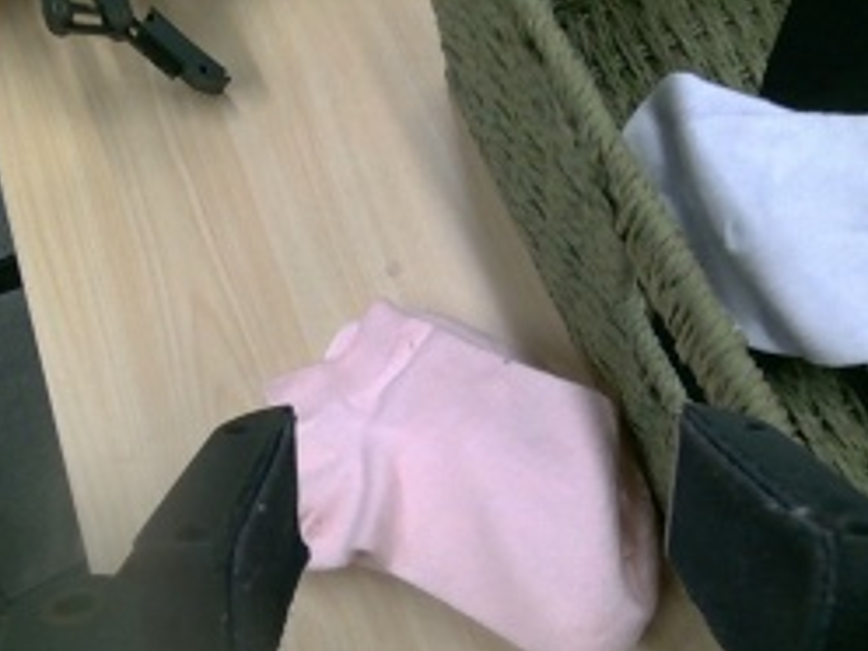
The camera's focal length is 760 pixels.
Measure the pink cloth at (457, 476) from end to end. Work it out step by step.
True size ≈ 14.6 cm
Opposite edges: (268, 397), (655, 560)
Size in the image = sqrt((655 - 268)^2 + (560 - 397)^2) = 420 px
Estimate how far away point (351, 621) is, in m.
0.266
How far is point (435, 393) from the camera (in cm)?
24.9
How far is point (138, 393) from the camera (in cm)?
30.4
